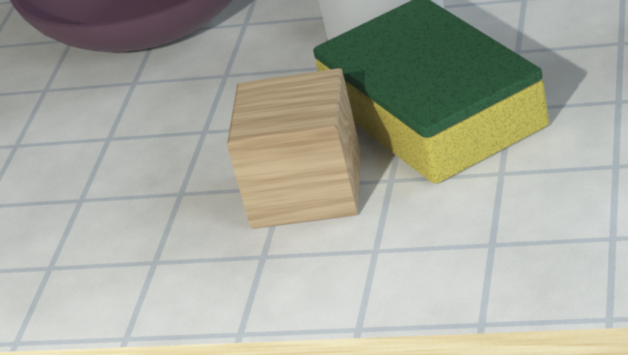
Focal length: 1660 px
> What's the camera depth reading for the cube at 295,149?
769 millimeters
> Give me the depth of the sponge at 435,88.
804 millimeters
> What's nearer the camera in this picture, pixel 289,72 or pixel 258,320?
Pixel 258,320
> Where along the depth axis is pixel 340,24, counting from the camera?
898 millimeters
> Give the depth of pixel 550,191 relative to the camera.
776 millimeters
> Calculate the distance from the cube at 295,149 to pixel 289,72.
148 millimeters
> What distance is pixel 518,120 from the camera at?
804 millimeters
